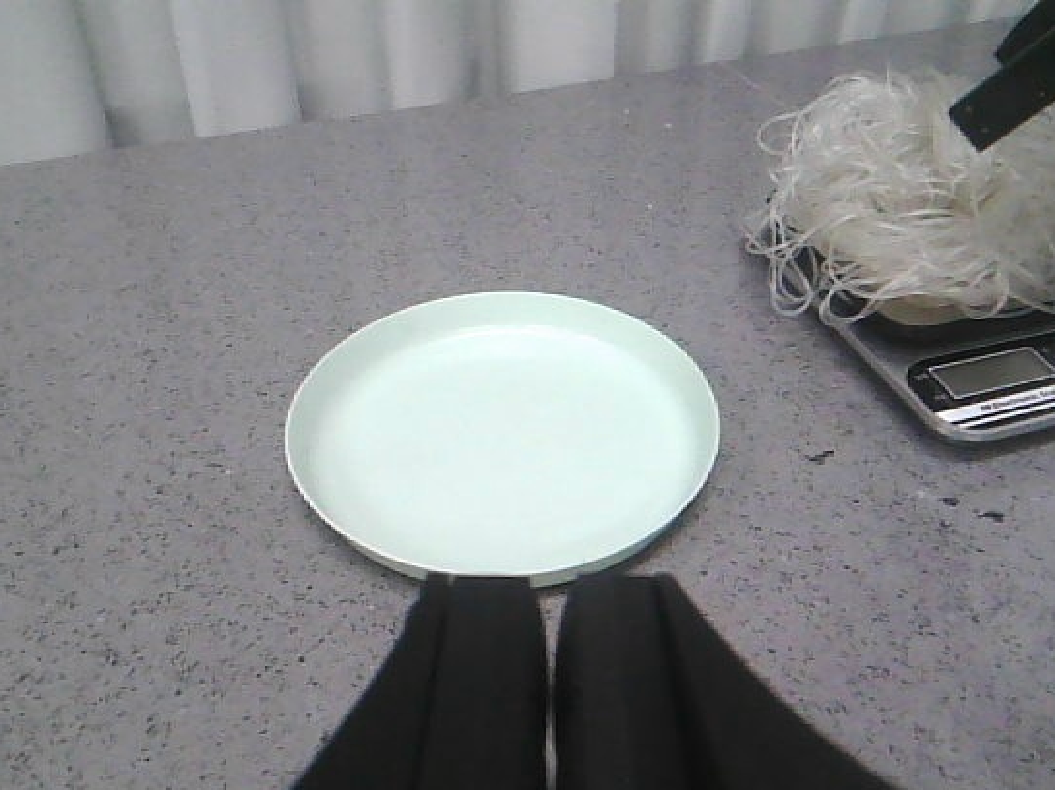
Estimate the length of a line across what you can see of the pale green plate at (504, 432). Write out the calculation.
True span ≈ 18.0 cm
Edge pixels: (285, 439), (719, 439)
Apparent span = 719 - 285 = 434 px
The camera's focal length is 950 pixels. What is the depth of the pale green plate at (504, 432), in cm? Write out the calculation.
Distance from the camera = focal length × true span / apparent span = 950 × 18.0 / 434 = 39.4 cm
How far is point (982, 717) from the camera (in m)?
0.32
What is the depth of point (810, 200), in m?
0.47
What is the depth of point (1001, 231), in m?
0.42
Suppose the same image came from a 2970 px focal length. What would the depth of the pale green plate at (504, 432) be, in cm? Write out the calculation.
Distance from the camera = focal length × true span / apparent span = 2970 × 18.0 / 434 = 123.2 cm
